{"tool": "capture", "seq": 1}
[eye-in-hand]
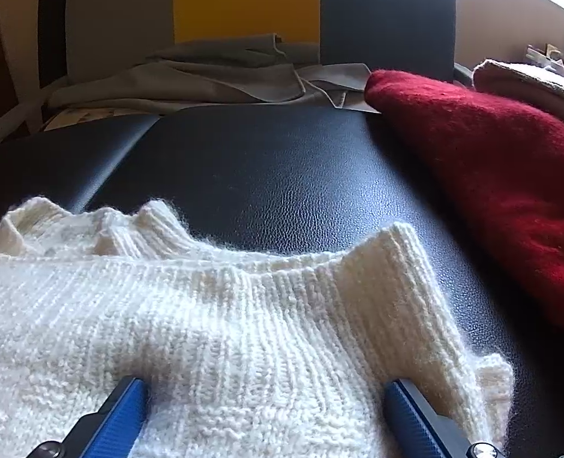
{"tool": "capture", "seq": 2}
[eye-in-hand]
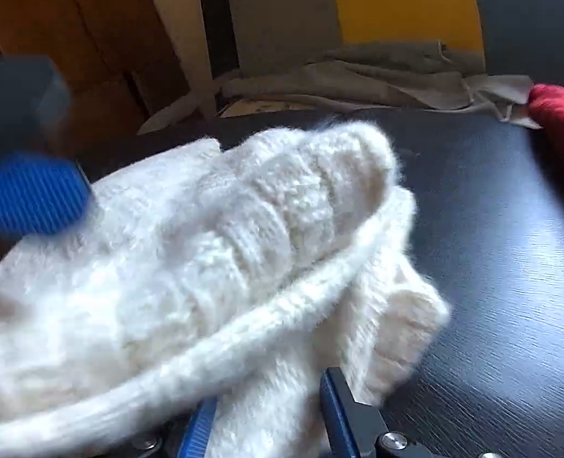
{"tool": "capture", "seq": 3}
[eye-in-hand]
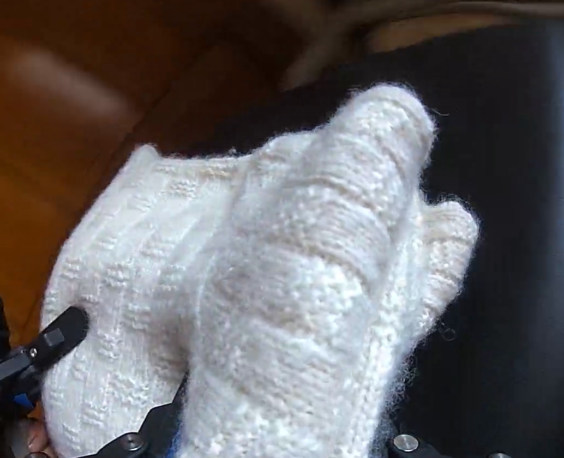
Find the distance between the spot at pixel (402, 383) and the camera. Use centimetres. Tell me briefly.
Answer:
14.9cm.
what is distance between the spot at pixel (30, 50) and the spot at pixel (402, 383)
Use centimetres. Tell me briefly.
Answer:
They're about 118.6cm apart.
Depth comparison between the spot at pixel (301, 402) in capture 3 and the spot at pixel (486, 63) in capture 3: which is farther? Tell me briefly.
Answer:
The spot at pixel (486, 63) in capture 3 lies farther out.
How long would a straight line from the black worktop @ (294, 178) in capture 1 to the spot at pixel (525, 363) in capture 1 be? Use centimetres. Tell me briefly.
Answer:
About 20.1cm apart.
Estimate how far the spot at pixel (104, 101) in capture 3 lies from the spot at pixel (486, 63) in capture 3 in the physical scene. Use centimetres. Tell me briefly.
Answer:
Somewhere around 96.3cm.
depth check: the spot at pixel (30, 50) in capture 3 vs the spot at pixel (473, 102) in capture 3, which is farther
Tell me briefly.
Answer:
It would be the spot at pixel (30, 50) in capture 3.
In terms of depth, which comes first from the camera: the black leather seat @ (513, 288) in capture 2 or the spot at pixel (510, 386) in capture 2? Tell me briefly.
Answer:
That would be the spot at pixel (510, 386) in capture 2.
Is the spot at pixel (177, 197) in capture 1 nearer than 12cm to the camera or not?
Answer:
no
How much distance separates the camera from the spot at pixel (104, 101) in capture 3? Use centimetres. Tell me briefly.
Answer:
The depth is 85.4cm.
